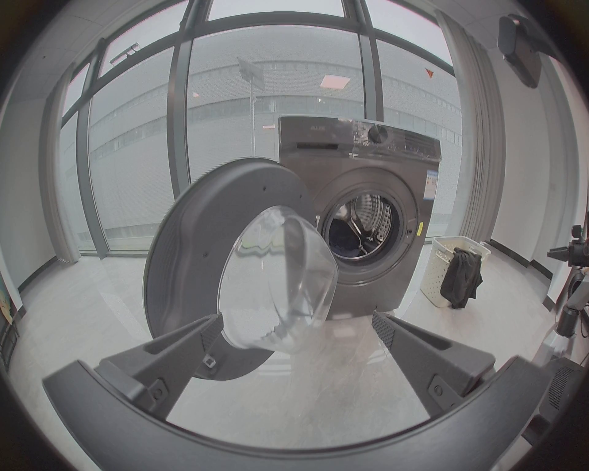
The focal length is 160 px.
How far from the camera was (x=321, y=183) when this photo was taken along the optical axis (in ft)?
1.508

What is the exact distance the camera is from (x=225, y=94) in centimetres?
88.0

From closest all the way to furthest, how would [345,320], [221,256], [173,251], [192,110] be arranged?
1. [173,251]
2. [221,256]
3. [345,320]
4. [192,110]

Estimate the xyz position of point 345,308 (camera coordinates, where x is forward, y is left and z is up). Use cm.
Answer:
(67.8, -23.7, -34.3)

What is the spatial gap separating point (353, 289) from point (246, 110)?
4.315 feet

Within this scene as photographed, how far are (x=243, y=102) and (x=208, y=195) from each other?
4.004 feet

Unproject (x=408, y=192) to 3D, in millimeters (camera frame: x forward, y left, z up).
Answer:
(479, -403, 152)

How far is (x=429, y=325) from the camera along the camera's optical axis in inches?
23.32

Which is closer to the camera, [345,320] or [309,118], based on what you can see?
[309,118]

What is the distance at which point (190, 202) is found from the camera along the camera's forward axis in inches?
5.90

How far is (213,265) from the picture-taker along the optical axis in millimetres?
175

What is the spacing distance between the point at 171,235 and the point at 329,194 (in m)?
0.433

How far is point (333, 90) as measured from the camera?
35.81 inches

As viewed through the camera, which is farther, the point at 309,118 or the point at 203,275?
the point at 309,118

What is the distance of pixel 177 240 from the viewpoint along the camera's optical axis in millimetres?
141

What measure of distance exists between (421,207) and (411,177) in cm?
13.1

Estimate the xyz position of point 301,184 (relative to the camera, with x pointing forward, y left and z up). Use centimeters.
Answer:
(33.7, -1.5, 11.1)

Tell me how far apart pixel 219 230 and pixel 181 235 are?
1.71 inches

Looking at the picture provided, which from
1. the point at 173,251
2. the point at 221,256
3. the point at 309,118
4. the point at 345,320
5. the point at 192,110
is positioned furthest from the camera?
the point at 192,110

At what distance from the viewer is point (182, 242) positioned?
0.144 metres

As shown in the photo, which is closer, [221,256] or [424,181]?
[221,256]

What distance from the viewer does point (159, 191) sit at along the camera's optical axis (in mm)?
1010

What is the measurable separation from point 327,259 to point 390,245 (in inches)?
15.23
